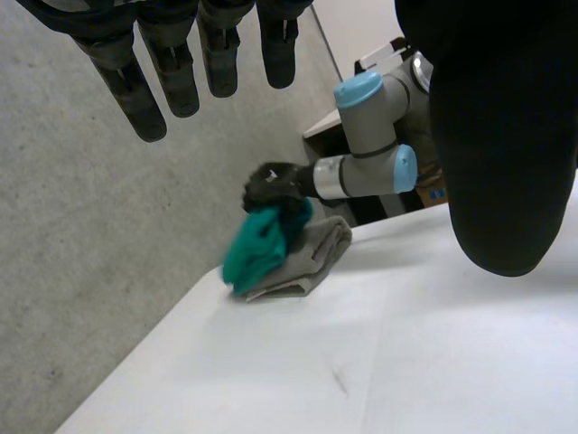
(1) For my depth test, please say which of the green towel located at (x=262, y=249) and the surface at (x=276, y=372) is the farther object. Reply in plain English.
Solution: Looking at the green towel located at (x=262, y=249) and the surface at (x=276, y=372), the one further back is the green towel located at (x=262, y=249).
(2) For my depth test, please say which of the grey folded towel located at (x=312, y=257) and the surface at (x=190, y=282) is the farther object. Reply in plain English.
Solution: Looking at the grey folded towel located at (x=312, y=257) and the surface at (x=190, y=282), the one further back is the surface at (x=190, y=282).
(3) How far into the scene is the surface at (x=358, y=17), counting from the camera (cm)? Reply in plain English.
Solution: The distance between the lens and the surface at (x=358, y=17) is 224.7 cm.
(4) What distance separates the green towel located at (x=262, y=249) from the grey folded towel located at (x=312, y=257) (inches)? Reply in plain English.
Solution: The grey folded towel located at (x=312, y=257) lies at a distance from the green towel located at (x=262, y=249) of about 3.4 in.
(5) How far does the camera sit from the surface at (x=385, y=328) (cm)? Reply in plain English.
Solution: The z-distance from the camera to the surface at (x=385, y=328) is 44.1 cm.
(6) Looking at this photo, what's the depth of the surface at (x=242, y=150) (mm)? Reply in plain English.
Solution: In camera coordinates, the surface at (x=242, y=150) has a depth of 1276 mm.
